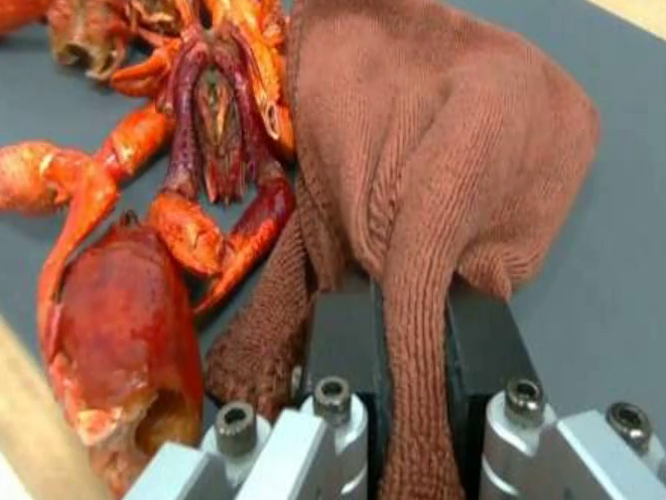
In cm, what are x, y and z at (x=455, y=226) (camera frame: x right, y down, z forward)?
(3.2, -0.5, 12.6)

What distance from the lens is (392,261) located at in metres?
0.124

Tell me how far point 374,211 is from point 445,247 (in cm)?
2.2

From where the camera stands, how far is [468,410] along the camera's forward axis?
0.097 metres

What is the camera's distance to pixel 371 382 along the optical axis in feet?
0.319

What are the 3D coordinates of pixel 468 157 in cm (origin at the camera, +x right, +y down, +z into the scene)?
(3.8, -1.9, 13.5)

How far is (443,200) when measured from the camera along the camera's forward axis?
0.129 m

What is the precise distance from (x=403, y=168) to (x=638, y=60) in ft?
0.792

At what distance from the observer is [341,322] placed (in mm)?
111

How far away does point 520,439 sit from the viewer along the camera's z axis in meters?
0.085

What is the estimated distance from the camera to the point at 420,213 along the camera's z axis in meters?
0.127

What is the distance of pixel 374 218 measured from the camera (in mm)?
133

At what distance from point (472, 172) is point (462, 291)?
0.029m

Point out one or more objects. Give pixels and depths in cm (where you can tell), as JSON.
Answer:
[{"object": "towel", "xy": [438, 134], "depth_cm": 13.9}, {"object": "shrimp", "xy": [176, 95]}]

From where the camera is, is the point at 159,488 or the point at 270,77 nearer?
the point at 159,488
